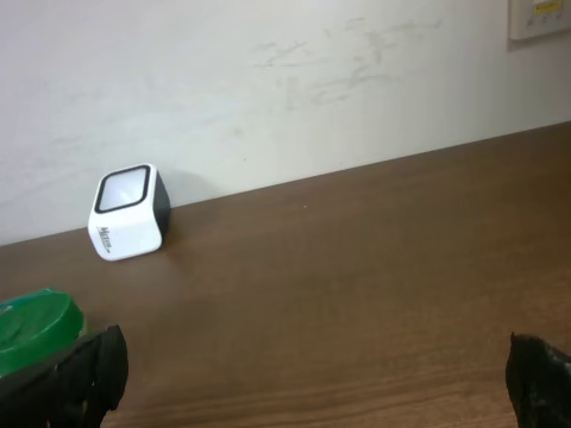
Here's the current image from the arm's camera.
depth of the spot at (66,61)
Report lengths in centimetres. About 55.7 centimetres
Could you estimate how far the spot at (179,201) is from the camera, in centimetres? About 65.8 centimetres
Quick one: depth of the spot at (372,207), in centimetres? About 50.2 centimetres
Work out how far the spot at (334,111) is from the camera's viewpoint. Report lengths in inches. About 23.2 inches
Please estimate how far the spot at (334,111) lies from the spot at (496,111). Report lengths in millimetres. About 257 millimetres
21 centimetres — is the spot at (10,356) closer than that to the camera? No
